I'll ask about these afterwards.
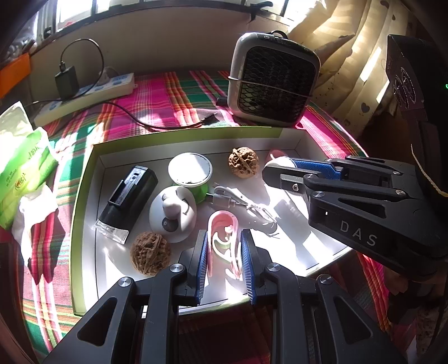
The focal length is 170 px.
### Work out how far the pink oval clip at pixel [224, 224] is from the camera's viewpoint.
about 12.4 cm

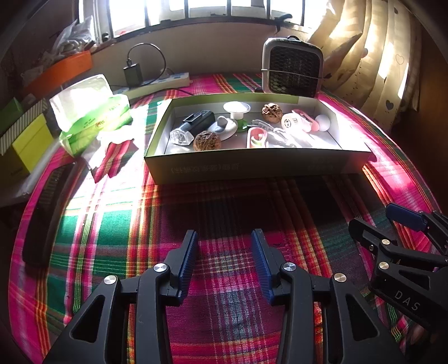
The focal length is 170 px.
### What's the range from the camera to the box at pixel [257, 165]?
about 14.9 cm

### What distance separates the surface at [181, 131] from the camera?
about 18.2 cm

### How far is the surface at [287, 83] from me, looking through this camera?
about 25.9 cm

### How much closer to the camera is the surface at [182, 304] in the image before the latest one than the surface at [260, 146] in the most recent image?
10.6 cm

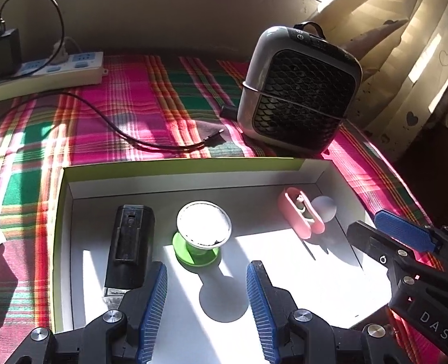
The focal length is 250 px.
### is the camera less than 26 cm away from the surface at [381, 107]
no

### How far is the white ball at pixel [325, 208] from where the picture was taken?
about 20.9 cm

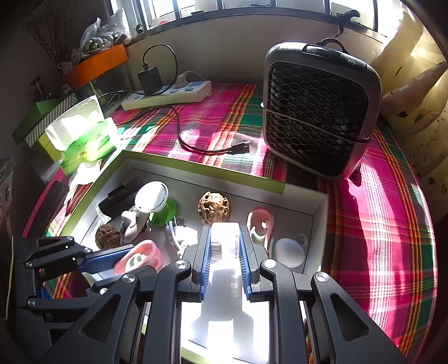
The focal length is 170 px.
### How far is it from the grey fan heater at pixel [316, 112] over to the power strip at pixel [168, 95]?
about 32.4 cm

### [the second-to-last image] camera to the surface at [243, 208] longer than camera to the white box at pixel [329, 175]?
no

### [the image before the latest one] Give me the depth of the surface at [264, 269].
about 10.6 cm

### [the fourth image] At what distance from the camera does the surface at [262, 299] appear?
about 6.5 cm

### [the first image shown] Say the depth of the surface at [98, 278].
about 9.4 cm

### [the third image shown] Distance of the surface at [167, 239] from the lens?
about 17.1 cm

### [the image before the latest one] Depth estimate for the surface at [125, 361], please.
about 5.7 cm

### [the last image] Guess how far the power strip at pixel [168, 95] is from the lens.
about 33.2 cm

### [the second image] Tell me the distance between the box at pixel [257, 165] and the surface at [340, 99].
about 45.7 cm

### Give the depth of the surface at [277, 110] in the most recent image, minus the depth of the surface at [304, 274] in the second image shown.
7.8 cm

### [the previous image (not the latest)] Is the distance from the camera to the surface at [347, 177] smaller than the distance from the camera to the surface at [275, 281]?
no

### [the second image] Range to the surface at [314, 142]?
about 20.2 cm

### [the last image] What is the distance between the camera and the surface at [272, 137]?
about 17.4 cm

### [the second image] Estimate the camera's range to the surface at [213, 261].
about 11.6 cm

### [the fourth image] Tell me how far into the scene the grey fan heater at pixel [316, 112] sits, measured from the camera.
about 12.1 cm

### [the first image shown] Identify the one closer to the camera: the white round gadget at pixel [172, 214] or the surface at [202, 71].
the white round gadget at pixel [172, 214]

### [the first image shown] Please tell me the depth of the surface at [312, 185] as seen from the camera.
about 9.4 cm

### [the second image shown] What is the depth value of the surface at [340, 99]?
about 36.8 cm

